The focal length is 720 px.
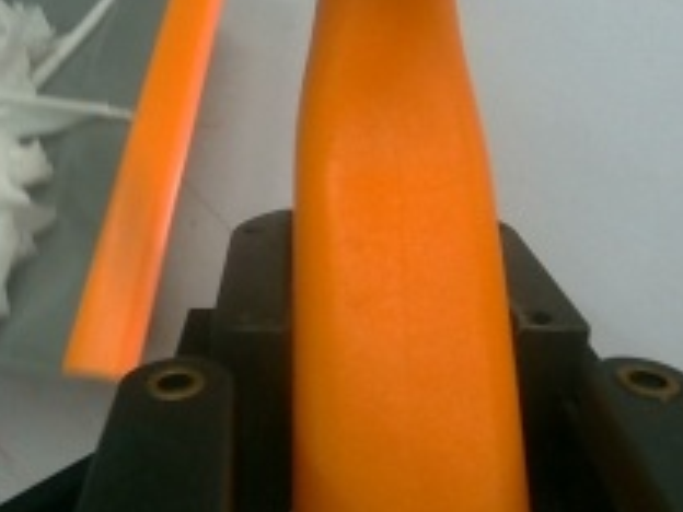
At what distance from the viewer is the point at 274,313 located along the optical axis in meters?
0.08

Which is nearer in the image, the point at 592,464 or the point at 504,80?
the point at 592,464

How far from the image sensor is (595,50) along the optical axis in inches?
10.66

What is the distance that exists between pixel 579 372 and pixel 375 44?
4.6cm

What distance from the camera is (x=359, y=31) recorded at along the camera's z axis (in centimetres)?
9.1

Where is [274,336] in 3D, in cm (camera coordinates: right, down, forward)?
(-0.7, 0.9, 7.8)

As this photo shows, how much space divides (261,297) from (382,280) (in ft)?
0.05

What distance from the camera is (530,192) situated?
0.776 ft

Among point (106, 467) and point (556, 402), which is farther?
point (556, 402)

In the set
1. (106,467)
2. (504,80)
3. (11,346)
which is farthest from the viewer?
(504,80)

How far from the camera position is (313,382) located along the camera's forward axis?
7.5 cm

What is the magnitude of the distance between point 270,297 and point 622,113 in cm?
20.7

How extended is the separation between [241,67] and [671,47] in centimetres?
16.2

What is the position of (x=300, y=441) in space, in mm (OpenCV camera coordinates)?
(-4, 19, 74)

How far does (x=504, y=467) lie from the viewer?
7.1cm

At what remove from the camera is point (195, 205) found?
238 mm

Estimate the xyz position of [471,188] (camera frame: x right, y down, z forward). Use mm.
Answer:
(15, -8, 84)

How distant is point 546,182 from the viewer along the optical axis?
238 millimetres

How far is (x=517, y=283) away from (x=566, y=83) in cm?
19.6

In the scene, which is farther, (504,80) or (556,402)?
(504,80)

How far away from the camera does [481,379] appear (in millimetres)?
74

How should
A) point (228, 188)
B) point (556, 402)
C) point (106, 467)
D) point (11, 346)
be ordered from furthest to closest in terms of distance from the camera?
1. point (228, 188)
2. point (11, 346)
3. point (556, 402)
4. point (106, 467)

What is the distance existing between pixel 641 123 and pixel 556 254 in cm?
6.6
